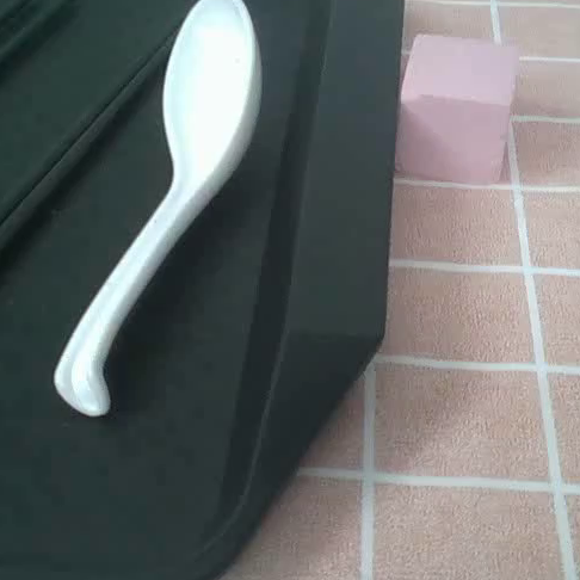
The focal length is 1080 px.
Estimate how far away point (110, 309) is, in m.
0.300
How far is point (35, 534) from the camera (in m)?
0.267
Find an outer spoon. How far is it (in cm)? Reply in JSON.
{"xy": [186, 173], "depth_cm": 34.4}
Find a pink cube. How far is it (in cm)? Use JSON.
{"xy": [455, 106], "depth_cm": 35.1}
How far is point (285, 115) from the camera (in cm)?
39.5
